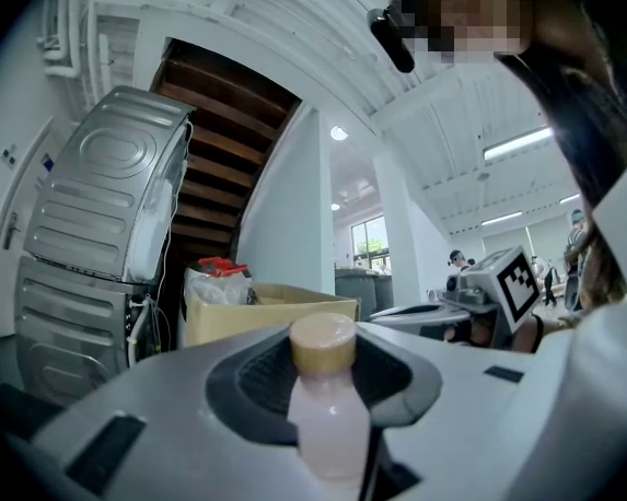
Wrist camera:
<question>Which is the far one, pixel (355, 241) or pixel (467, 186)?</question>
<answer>pixel (355, 241)</answer>
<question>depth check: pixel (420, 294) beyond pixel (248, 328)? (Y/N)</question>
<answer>Y</answer>
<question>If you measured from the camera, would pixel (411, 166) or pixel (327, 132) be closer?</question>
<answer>pixel (327, 132)</answer>
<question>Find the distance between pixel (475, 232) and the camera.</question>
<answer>3.76 m</answer>
